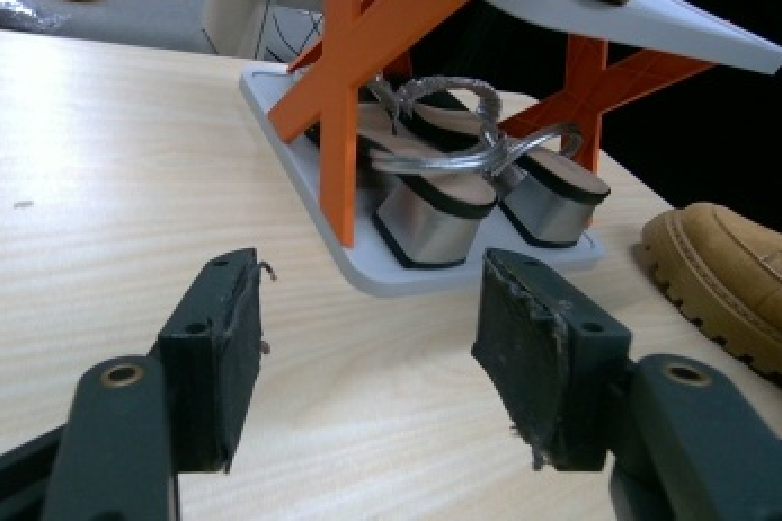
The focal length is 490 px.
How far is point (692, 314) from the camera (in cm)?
36.8
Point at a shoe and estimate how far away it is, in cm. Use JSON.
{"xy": [731, 267], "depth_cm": 35.0}
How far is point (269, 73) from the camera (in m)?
0.429
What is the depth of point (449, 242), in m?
0.286
